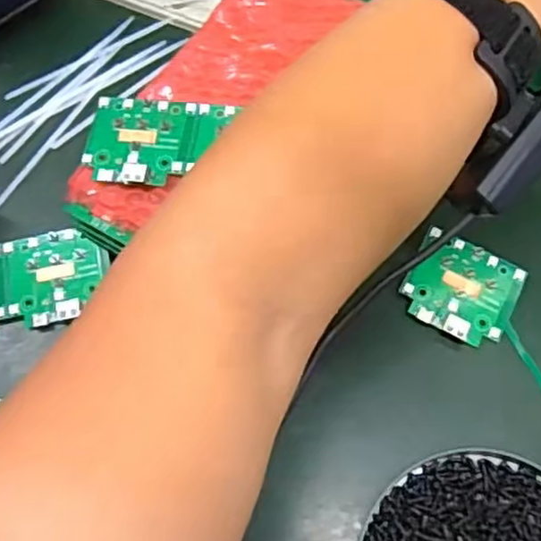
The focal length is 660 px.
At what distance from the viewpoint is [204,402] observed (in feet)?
0.610

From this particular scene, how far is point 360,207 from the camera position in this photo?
0.215 metres

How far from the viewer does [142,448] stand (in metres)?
0.172

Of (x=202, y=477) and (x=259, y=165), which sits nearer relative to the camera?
(x=202, y=477)

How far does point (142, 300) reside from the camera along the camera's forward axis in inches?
7.56

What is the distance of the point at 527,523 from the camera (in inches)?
11.64

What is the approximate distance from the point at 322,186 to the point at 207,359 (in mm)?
65

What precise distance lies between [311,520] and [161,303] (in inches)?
10.40

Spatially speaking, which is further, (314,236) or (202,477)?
(314,236)

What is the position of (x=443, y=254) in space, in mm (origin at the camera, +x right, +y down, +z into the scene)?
(98, -10, 363)

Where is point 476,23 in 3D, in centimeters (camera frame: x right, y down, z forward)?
(8.2, -9.8, 25.0)

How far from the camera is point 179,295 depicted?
190 millimetres

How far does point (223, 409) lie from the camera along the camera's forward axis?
0.192 m

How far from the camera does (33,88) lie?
0.450 m

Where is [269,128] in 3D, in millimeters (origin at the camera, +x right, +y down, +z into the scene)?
(0, -47, 214)

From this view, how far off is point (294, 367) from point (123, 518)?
0.083 m

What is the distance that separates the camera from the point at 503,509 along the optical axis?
299 mm

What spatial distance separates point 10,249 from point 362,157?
25.2cm

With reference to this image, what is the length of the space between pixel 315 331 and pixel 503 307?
0.539 ft

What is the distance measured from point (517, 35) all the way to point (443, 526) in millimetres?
215
